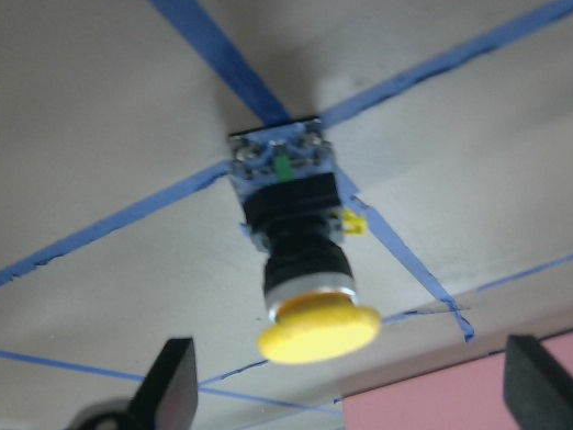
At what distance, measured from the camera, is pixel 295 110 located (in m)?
0.18

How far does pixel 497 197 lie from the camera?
0.25 m

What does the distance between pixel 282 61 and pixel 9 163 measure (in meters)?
0.10

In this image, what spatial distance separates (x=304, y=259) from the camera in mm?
151

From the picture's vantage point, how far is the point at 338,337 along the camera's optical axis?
150 mm

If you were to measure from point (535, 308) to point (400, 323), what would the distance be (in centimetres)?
13.1

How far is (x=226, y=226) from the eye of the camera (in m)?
0.23

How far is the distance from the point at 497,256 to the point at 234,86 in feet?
0.74

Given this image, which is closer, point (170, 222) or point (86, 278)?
point (170, 222)

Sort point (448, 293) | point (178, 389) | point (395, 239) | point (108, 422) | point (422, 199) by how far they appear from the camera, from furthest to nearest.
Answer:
1. point (448, 293)
2. point (395, 239)
3. point (422, 199)
4. point (178, 389)
5. point (108, 422)

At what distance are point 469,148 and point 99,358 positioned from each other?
27.9cm

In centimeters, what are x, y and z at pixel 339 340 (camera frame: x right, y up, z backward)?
(1.6, -3.8, -15.4)

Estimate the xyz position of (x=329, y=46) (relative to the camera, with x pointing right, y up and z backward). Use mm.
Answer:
(13, 51, -154)

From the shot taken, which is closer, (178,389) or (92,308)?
(178,389)

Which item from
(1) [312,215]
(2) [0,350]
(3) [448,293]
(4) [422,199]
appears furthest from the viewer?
(3) [448,293]

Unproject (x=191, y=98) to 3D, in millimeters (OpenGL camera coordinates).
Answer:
(-30, 37, -164)

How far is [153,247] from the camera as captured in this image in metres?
0.24

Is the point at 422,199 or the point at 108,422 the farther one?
the point at 422,199

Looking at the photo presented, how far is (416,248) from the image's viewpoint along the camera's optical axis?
0.946 ft

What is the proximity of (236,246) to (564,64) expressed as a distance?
159 millimetres

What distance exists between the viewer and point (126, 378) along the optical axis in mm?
405

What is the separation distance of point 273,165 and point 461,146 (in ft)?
0.28

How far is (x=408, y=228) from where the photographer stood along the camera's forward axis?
0.27 m
